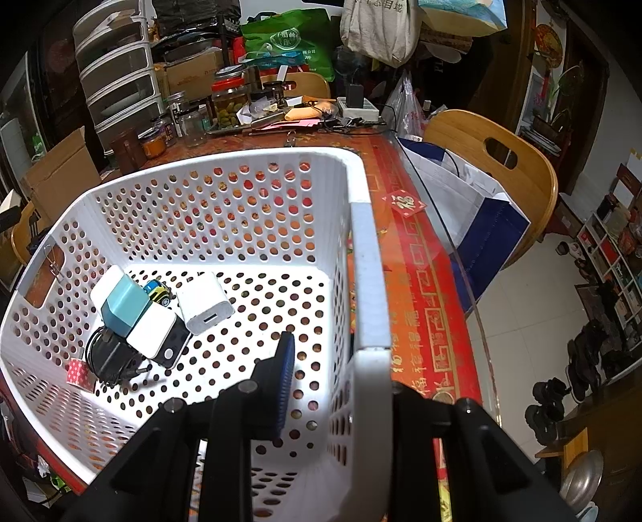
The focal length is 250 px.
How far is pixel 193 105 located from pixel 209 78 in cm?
52.3

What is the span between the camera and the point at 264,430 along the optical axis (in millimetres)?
65

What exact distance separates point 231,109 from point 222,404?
652 millimetres

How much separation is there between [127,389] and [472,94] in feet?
3.770

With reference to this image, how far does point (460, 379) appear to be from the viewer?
0.176 metres

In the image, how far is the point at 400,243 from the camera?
274mm

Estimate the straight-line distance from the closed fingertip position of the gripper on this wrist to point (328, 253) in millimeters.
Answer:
82

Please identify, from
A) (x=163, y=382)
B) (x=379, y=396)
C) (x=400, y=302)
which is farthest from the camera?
(x=400, y=302)

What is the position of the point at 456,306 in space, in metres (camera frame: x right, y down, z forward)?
(0.139, 0.031, 0.220)

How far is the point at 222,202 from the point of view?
153mm

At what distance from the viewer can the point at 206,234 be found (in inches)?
6.95

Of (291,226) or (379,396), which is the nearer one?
(379,396)

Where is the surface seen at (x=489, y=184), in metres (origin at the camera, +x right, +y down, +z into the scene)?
(0.381, -0.204, 0.427)

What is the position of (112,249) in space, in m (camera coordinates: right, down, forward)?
(-0.205, -0.026, 0.181)

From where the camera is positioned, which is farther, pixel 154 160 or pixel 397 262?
pixel 154 160

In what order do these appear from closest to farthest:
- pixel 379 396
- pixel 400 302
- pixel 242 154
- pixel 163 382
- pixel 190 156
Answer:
pixel 379 396, pixel 242 154, pixel 163 382, pixel 400 302, pixel 190 156

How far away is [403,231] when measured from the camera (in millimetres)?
285

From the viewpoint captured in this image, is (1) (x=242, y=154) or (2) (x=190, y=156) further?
(2) (x=190, y=156)

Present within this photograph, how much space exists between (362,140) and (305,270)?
373 mm

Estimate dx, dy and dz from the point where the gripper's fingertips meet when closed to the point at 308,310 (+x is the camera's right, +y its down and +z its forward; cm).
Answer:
(-1.0, -0.8, 7.2)

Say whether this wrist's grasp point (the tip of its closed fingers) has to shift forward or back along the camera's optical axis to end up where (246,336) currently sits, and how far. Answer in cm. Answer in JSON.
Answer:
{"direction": "forward", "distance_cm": 6.0}

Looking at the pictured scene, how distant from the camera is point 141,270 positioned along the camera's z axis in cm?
21.0

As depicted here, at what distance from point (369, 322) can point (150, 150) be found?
68.3cm

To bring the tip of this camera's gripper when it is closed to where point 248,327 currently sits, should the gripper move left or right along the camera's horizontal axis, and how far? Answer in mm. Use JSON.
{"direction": "left", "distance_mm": 58}

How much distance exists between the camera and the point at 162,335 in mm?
162

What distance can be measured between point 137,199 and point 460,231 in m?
0.514

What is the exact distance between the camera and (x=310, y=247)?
0.631ft
